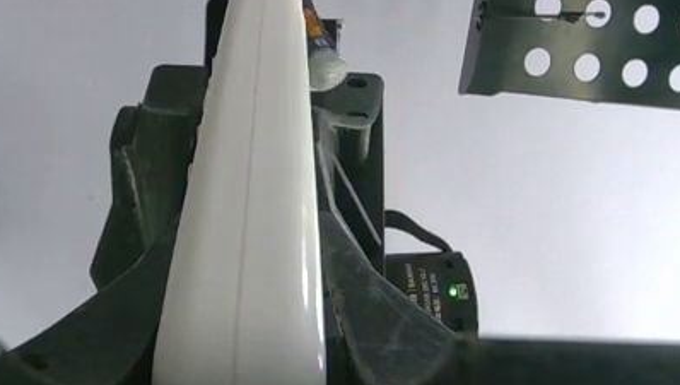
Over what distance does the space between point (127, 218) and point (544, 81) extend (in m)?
0.454

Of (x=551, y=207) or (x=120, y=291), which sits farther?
(x=551, y=207)

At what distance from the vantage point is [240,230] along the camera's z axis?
8.4cm

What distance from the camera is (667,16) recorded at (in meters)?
0.605

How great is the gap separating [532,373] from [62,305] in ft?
2.859

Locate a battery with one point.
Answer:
[322, 50]

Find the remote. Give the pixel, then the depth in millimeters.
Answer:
(241, 264), 80 millimeters

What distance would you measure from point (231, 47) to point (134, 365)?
0.066 metres

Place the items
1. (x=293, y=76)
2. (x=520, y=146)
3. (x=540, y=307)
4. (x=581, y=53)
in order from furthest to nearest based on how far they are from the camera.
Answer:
(x=540, y=307)
(x=520, y=146)
(x=581, y=53)
(x=293, y=76)

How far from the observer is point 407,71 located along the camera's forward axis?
2.832 ft

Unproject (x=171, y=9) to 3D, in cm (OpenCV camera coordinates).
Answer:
(-18.4, -20.0, 77.8)

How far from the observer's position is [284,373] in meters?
0.072

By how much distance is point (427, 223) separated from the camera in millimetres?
917

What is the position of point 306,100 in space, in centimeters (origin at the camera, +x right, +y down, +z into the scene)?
(-0.5, -1.5, 11.5)

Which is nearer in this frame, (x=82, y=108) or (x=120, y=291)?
(x=120, y=291)

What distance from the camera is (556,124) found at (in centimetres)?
92.5

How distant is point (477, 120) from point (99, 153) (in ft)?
1.455

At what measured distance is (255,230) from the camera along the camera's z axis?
0.276 ft

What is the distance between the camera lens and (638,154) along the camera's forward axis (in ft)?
3.161
